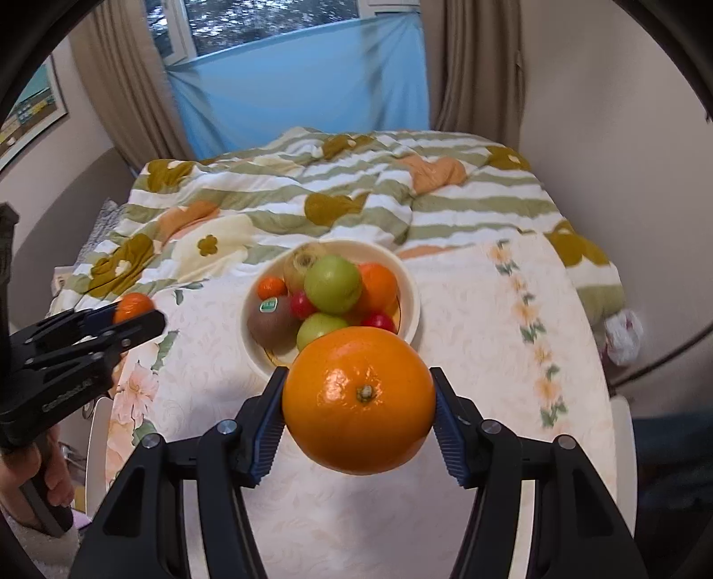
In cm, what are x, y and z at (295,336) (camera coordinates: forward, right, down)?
(28.7, -6.7, 3.5)

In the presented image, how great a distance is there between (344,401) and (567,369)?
28.9 cm

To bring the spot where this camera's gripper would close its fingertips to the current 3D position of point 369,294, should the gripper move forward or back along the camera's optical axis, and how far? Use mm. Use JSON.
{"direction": "forward", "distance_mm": 147}

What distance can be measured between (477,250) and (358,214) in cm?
33.2

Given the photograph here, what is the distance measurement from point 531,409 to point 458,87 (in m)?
1.325

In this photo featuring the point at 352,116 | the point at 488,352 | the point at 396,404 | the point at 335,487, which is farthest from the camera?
the point at 352,116

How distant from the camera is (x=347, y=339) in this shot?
99mm

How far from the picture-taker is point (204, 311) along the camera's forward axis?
13.72 inches

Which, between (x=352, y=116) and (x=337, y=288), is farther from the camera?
(x=352, y=116)

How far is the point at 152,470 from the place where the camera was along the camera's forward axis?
0.047m

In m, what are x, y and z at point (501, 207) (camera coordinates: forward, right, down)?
(0.666, 0.410, -0.275)

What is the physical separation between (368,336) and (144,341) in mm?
149

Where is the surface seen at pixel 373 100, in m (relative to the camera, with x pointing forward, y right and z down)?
(1.115, 0.083, -1.046)

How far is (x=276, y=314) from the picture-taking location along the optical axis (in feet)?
0.891

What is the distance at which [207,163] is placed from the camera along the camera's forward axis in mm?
1069

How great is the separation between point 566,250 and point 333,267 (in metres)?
0.510

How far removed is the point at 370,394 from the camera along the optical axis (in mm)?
81

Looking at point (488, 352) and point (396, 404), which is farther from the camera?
point (488, 352)

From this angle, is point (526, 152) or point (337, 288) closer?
point (337, 288)

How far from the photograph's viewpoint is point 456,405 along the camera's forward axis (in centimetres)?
8.4

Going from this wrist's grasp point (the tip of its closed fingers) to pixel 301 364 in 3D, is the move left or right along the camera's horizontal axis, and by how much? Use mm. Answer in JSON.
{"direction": "left", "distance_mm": 21}

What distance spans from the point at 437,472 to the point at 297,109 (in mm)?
1535

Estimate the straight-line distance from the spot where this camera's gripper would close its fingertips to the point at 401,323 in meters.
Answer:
0.165

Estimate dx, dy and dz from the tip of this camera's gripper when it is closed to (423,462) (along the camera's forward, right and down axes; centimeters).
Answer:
(8.5, 5.9, 10.8)

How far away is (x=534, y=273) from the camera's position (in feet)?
1.031

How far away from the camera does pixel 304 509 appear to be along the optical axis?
0.198m

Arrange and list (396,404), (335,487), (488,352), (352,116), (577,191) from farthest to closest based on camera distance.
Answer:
(352,116) > (577,191) > (488,352) > (335,487) > (396,404)
